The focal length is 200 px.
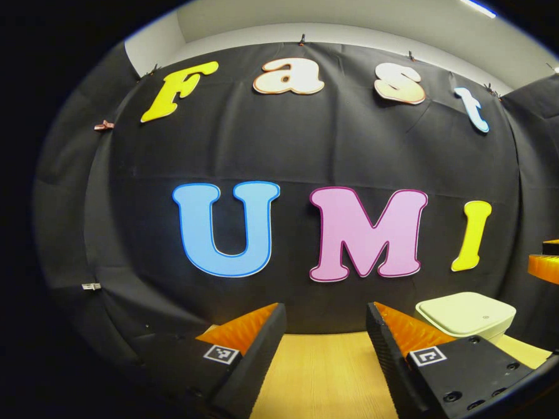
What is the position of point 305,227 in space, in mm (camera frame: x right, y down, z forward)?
(64, 51, 494)

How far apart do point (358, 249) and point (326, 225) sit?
11.3 centimetres

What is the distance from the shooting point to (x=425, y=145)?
1.367 ft

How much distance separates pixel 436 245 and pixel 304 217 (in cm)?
39.0

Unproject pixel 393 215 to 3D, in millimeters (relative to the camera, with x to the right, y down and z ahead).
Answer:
(289, 17, 450)

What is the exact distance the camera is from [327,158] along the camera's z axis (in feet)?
1.501

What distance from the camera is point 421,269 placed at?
17.53 inches

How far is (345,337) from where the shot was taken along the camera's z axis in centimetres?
54.2

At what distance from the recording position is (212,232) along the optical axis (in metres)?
0.511

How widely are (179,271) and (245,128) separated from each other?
0.510 meters

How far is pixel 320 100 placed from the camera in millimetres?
452

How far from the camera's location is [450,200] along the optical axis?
0.407 metres

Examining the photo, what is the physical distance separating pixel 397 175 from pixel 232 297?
2.043 ft

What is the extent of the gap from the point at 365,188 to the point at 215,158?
39.6 centimetres

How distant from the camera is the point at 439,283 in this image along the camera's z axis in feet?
1.408

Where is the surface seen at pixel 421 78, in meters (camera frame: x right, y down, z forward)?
(0.420, -0.506, 0.394)

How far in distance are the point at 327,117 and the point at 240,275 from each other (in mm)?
522

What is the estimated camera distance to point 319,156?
459 millimetres
